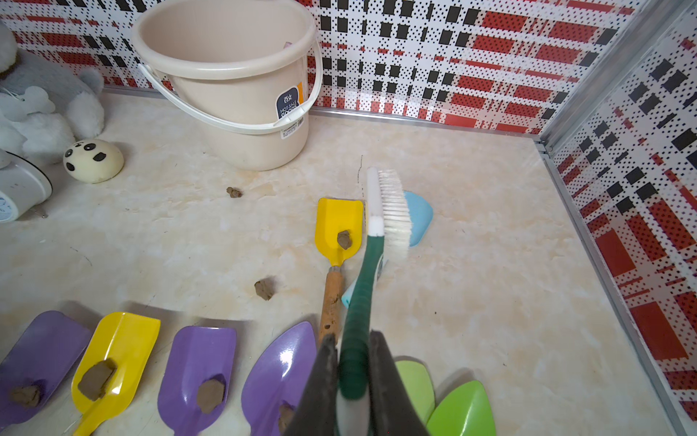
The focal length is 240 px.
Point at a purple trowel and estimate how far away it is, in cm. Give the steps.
Location: (202, 353)
Endpoints: (164, 372), (229, 388)
Size in pixels = √((229 − 164)² + (388 − 372)²) = 67 px
Real size ≈ 7.1 cm
Distance from the camera = focal length × real size / size in pixels = 240 × 7.1 / 67 = 25.4 cm
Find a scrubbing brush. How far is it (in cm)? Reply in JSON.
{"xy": [388, 220], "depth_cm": 15.5}
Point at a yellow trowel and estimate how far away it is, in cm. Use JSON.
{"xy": [339, 214], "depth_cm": 36.9}
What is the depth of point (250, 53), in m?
0.408
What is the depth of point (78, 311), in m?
0.293
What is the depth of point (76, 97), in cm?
40.8
